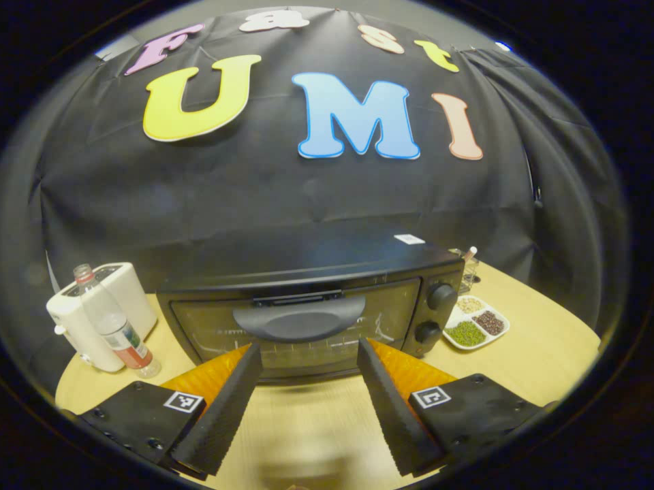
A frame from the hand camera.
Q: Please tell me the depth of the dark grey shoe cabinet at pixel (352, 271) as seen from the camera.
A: I'd need a view that shows the dark grey shoe cabinet, and this one doesn't.
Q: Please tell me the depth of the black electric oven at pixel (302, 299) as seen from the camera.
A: roughly 19.8 cm
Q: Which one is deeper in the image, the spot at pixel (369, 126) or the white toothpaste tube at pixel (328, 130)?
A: The camera can't see the white toothpaste tube from here.
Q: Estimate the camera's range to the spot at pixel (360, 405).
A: roughly 21.6 cm
